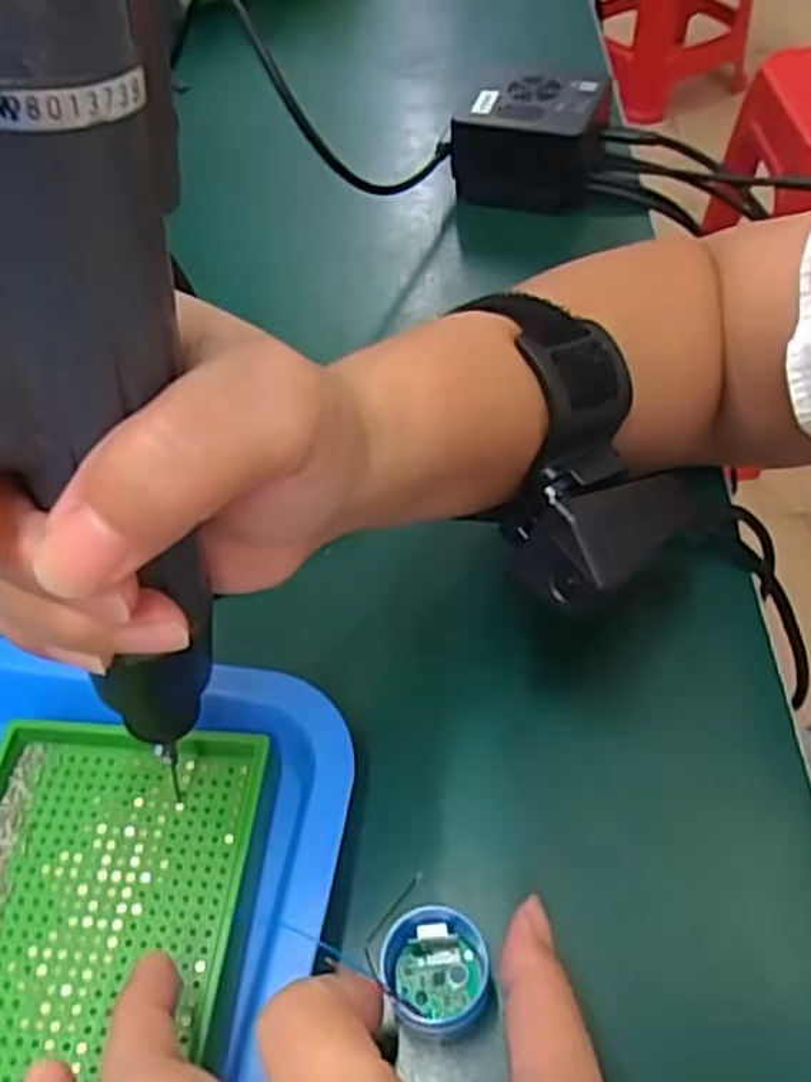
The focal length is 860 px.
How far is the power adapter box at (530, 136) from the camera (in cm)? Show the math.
Endpoints: (450, 125), (608, 125)
Actual size ≈ 9.2 cm
Apparent size = 608 - 450 = 158 px
Depth = focal length × actual size / apparent size = 860 × 9.2 / 158 = 50.1 cm
